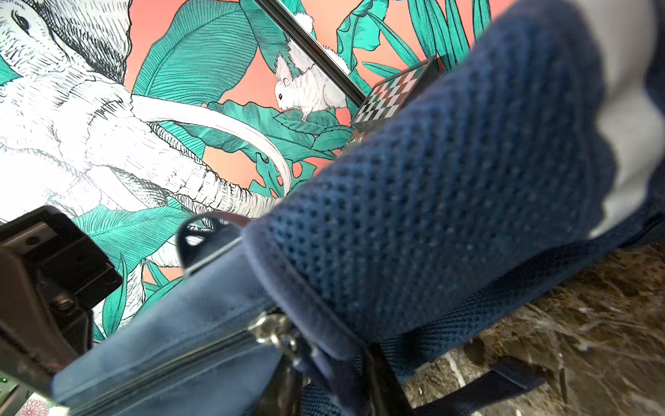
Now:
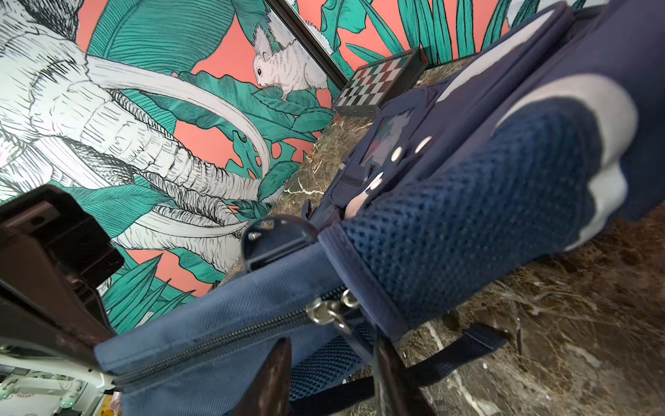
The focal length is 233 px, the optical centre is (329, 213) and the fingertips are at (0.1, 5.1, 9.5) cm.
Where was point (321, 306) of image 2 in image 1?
[267, 322]
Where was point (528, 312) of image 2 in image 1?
[573, 347]
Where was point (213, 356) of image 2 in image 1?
[161, 387]
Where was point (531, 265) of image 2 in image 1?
[574, 286]
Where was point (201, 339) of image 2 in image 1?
[139, 367]
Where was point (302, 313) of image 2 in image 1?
[246, 331]
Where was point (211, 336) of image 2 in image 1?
[150, 363]
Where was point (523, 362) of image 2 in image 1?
[569, 413]
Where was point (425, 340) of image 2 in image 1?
[444, 374]
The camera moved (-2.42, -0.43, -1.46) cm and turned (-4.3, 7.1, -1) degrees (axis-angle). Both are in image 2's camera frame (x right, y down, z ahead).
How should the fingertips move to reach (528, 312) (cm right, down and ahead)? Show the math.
Same point in image 1: (573, 347)
Lens distortion: small
With the camera's turn undone = (573, 347) rotated by (4.3, -7.1, 1) degrees = (510, 315)
Disparity in x = 510 - 528 = -18 px
Pixels from centre = 510 - 329 = 181 px
Depth = (focal length * move right - pixels from centre * move ahead) / disparity = (233 * (-2.42) - 181 * (-1.46)) / (-18) = (-563.86 - (-264.26)) / (-18) = -299.6 / (-18) = 16.6 cm
Right of the camera: about 14.2 cm
Down from the camera: about 6.6 cm
Offset = (right, down, depth) - fingertips = (14.2, 6.6, 16.6) - (0.1, 5.1, 9.5) = (14.1, 1.5, 7.1) cm
Between the fingers? no
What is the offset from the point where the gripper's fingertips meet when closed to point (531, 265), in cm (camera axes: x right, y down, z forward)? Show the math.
Same point in image 1: (574, 286)
Lens distortion: small
With the camera's turn undone = (574, 286) rotated by (4.3, -7.1, 1) degrees = (515, 264)
Disparity in x = 515 - 531 = -16 px
Pixels from centre = 515 - 329 = 186 px
Depth = (focal length * move right - pixels from centre * move ahead) / disparity = (233 * (-2.42) - 186 * (-1.46)) / (-16) = (-563.86 - (-271.56)) / (-16) = -292.3 / (-16) = 18.3 cm
Right of the camera: about 16.0 cm
Down from the camera: about 3.8 cm
Offset = (right, down, depth) - fingertips = (16.0, 3.8, 18.3) - (0.1, 5.1, 9.5) = (15.9, -1.3, 8.8) cm
Between the fingers? no
